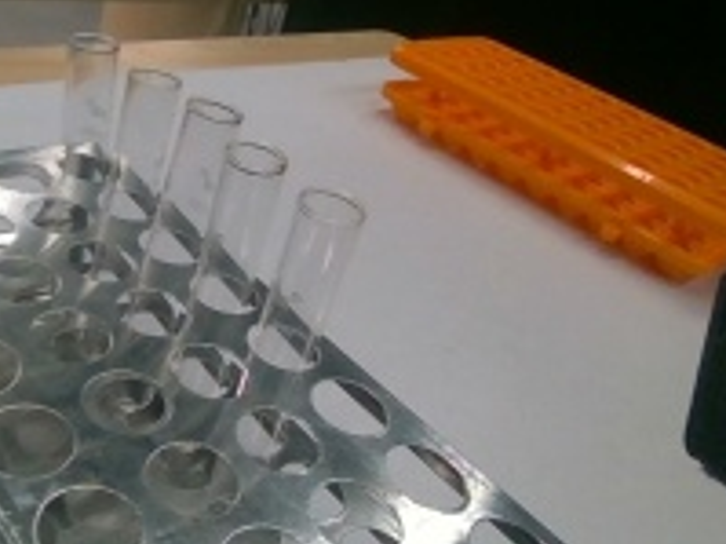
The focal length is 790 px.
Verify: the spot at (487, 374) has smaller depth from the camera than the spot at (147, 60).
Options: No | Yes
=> Yes
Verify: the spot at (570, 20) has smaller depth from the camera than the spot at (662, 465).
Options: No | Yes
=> No
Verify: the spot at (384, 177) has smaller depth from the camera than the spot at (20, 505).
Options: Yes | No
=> No
